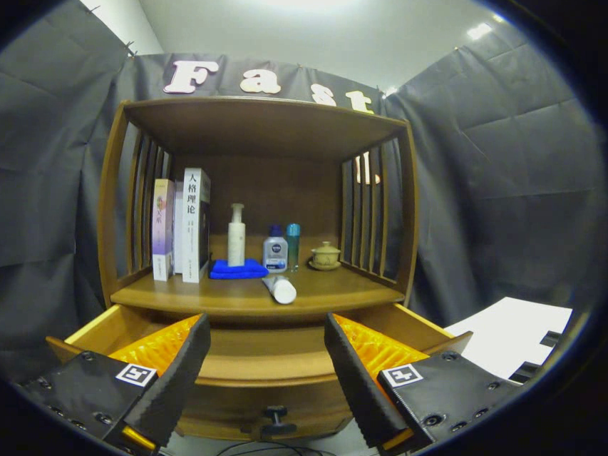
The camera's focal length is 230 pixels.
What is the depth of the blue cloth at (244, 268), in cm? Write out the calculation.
Actual size ≈ 12.4 cm
Edges: (211, 270), (265, 267)
Apparent size = √((265 - 211)² + (270 - 267)²) = 54 px
Depth = focal length × actual size / apparent size = 230 × 12.4 / 54 = 52.8 cm
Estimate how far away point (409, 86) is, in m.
1.114
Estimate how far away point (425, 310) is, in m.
0.919
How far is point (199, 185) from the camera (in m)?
0.465
